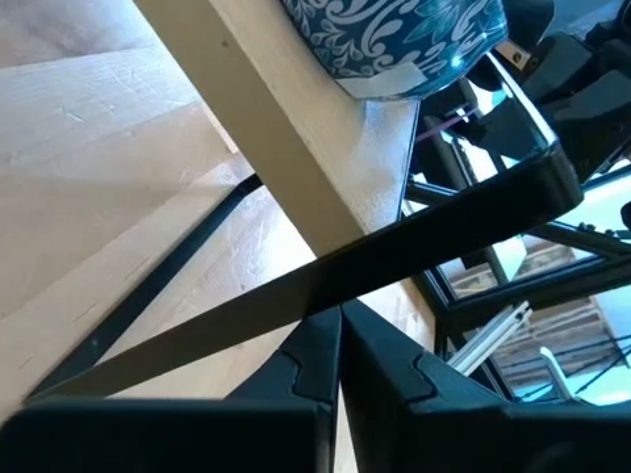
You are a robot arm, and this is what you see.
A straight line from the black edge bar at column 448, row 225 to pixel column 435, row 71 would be 3.8 centimeters long.
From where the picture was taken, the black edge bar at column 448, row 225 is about 6.4 centimeters away.
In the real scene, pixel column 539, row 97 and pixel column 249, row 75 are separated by 23.1 centimeters, point to point.
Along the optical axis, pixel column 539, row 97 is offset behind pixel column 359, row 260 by 17.4 centimeters.
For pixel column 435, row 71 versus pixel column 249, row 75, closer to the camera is pixel column 249, row 75.
